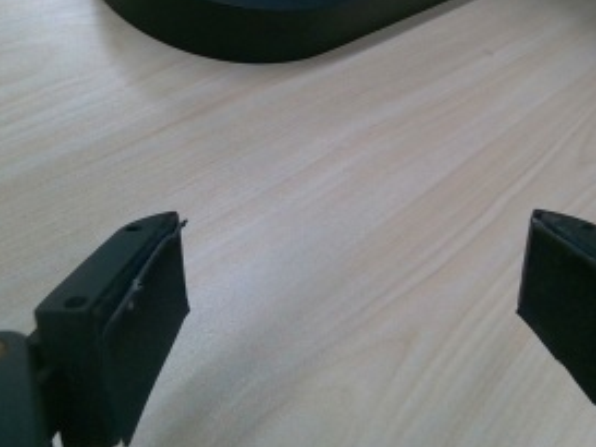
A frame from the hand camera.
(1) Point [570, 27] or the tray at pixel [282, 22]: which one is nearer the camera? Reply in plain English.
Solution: Of point [570, 27] and the tray at pixel [282, 22], nearest the camera position is the tray at pixel [282, 22].
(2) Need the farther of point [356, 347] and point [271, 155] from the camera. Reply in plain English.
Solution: Ranking point [356, 347] and point [271, 155] by depth, the farther comes out as point [271, 155].
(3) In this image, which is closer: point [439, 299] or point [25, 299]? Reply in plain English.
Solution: Out of point [439, 299] and point [25, 299], closest to the camera is point [25, 299].
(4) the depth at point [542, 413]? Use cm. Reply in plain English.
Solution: Seen from the camera, point [542, 413] lies at a depth of 16.0 cm.
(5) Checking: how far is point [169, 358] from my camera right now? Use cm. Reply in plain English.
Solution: Point [169, 358] is at a depth of 14.4 cm.
